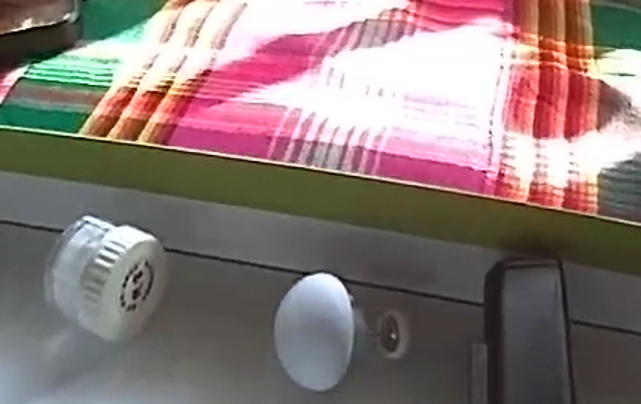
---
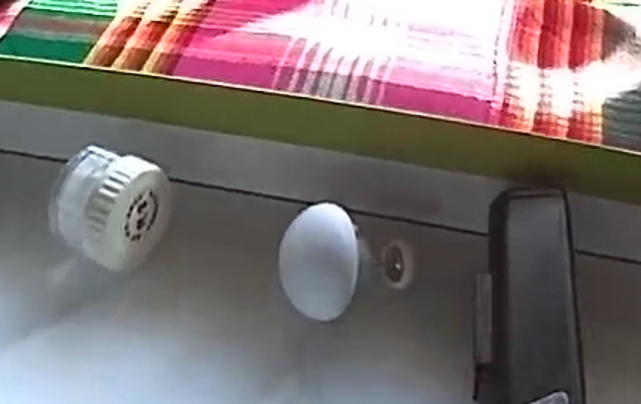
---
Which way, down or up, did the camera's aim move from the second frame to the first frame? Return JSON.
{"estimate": "up"}

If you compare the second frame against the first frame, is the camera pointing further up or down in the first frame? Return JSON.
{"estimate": "up"}

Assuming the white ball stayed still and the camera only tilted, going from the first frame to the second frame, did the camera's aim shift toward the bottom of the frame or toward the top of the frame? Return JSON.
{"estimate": "toward the bottom of the frame"}

